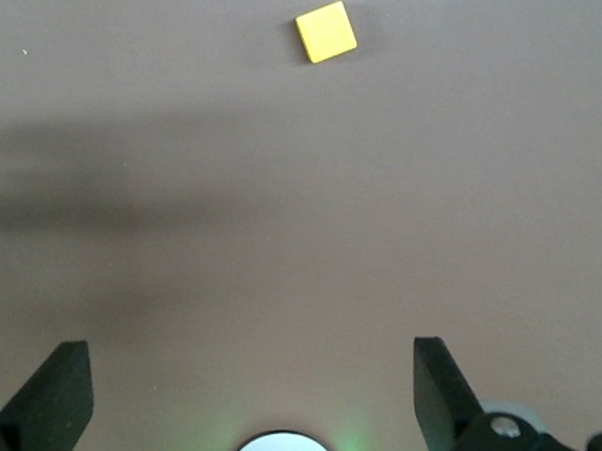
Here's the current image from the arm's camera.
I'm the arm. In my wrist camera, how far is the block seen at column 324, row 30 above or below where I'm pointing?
Looks like 0.133 m up.
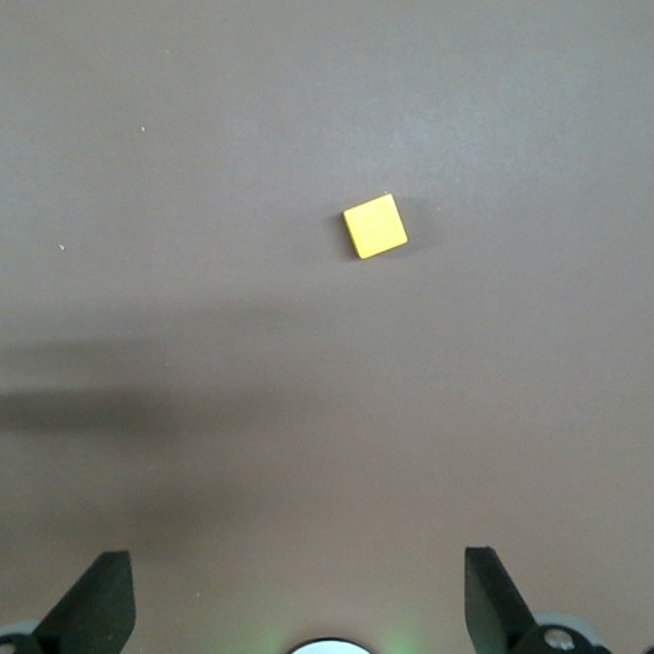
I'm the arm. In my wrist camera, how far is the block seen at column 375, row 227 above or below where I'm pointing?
Looks like 0.136 m up.
